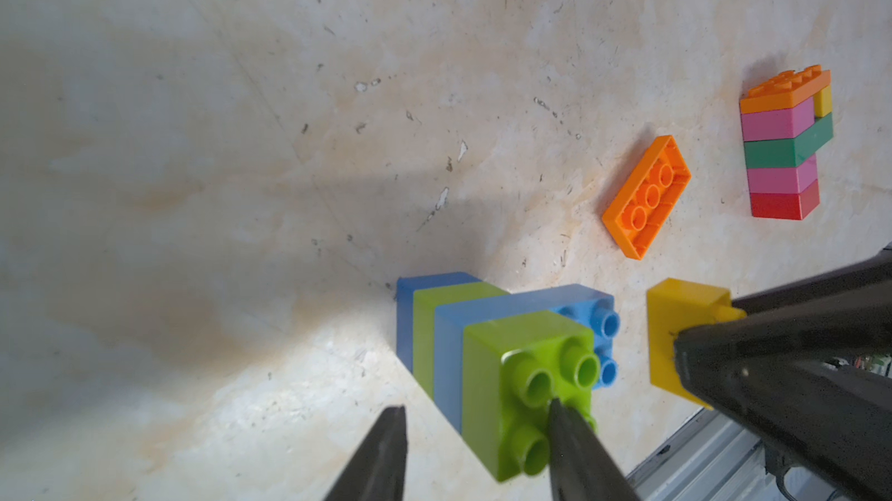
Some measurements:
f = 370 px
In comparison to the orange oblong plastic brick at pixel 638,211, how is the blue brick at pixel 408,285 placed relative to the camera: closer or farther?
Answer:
Closer.
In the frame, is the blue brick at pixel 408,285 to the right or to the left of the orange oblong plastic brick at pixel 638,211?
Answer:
Left.
